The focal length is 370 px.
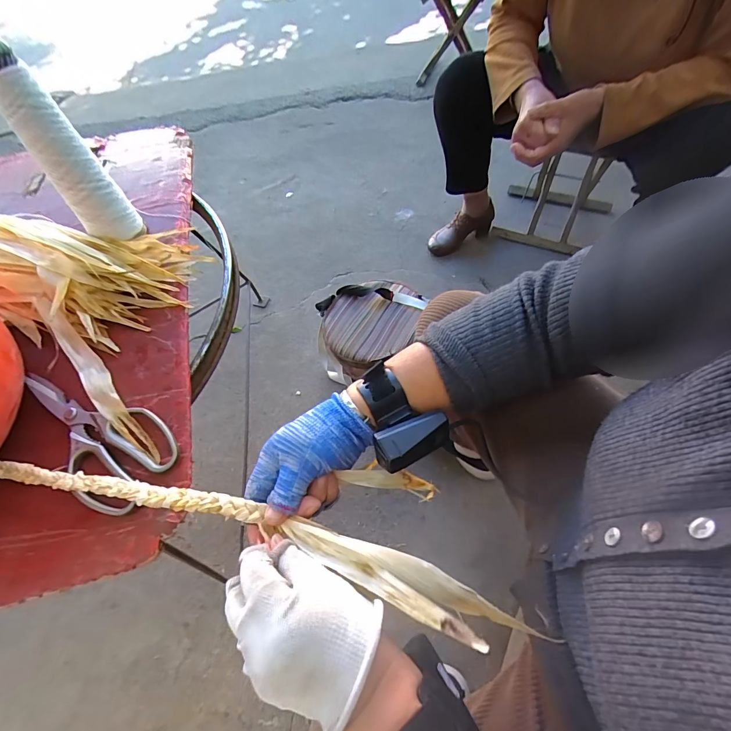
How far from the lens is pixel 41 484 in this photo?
358 mm

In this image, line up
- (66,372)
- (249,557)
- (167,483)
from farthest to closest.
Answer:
(66,372)
(167,483)
(249,557)

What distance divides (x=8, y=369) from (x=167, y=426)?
15.9cm

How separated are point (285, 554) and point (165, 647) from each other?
2.068ft

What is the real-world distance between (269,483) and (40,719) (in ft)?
2.549

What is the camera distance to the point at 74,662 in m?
0.686

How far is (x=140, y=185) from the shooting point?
0.643 m

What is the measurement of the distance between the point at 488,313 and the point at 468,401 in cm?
8.4

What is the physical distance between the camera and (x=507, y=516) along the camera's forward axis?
734mm

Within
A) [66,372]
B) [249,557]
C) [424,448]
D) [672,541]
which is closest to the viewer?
[672,541]

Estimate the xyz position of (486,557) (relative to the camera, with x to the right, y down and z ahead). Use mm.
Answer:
(230, 364, 707)

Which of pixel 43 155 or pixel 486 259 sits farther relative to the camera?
pixel 486 259

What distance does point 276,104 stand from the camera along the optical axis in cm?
175.2

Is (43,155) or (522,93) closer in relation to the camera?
(43,155)

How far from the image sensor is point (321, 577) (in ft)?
0.888

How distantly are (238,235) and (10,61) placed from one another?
3.018 feet

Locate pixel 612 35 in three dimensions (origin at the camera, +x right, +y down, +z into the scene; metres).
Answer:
(0.397, -0.531, 0.600)

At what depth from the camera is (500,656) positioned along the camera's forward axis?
628 mm

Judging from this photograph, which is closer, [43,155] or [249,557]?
[249,557]

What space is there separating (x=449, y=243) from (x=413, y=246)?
0.119 meters

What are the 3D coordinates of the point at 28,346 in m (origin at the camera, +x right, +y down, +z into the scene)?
(-0.399, -0.023, 0.441)

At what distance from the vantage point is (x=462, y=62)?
0.726 meters

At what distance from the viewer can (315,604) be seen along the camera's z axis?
0.798ft
